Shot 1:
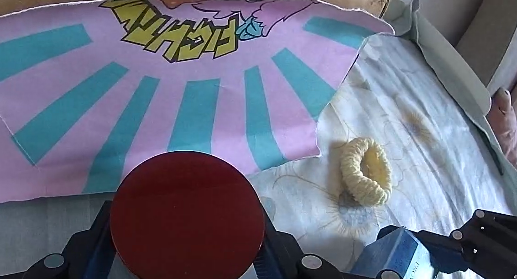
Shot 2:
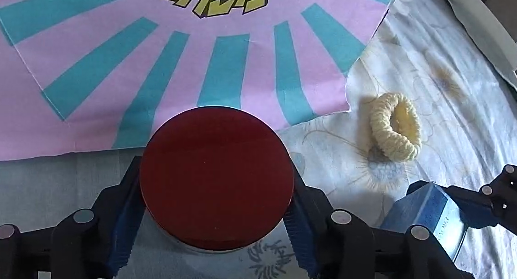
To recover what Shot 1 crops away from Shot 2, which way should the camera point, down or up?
down
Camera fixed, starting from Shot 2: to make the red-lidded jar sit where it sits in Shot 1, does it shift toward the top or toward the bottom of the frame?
toward the bottom
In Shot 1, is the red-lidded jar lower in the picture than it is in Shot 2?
yes
